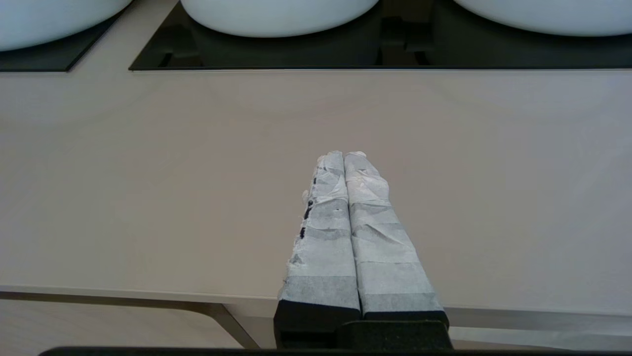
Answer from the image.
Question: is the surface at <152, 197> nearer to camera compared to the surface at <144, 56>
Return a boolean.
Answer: true

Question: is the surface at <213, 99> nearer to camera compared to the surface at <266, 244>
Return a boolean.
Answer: false

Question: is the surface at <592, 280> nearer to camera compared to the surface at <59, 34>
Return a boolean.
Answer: true

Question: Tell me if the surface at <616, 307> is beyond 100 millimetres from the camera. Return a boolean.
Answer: true

